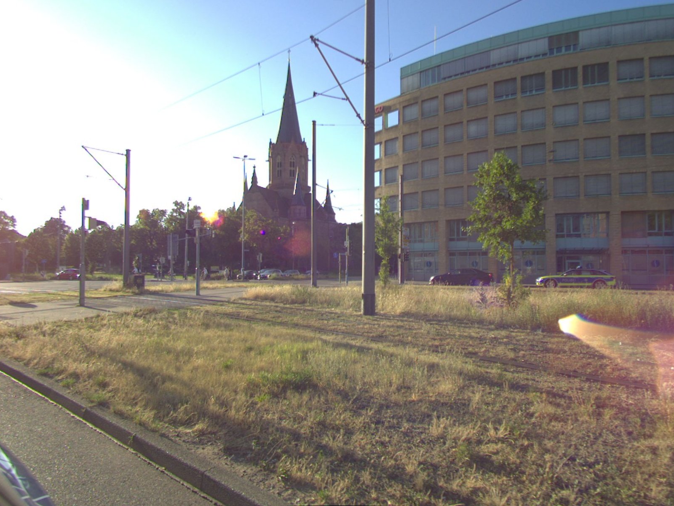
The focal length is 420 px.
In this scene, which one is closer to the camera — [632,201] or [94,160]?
[94,160]

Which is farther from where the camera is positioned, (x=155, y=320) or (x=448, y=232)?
(x=448, y=232)

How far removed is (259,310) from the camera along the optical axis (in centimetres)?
1357

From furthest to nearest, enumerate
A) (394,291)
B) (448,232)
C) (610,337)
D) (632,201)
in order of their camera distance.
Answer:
(448,232), (632,201), (394,291), (610,337)

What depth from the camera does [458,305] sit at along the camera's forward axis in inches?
482

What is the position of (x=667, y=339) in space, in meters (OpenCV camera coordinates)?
(5.90, 1.49, 7.45)

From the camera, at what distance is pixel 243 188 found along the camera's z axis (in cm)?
5062

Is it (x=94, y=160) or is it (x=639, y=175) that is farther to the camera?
(x=639, y=175)

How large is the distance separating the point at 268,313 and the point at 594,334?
27.0ft

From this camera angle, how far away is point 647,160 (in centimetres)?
3865

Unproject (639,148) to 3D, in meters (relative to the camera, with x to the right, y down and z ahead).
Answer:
(28.34, -9.53, 39.14)

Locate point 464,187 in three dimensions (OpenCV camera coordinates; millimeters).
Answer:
(13943, -7010, 45835)

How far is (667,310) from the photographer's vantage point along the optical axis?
776 centimetres

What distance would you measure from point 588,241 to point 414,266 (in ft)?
59.8

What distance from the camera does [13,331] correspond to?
860cm

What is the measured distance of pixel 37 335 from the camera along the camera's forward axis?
25.8ft

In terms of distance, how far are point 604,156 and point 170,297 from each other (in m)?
40.5

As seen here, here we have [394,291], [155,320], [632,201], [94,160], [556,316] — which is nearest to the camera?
[556,316]

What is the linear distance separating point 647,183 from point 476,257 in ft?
54.9

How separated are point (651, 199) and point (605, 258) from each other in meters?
6.39

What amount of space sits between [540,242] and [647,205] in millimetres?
34607

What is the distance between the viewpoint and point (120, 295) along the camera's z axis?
2056 centimetres

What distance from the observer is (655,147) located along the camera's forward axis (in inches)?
1525
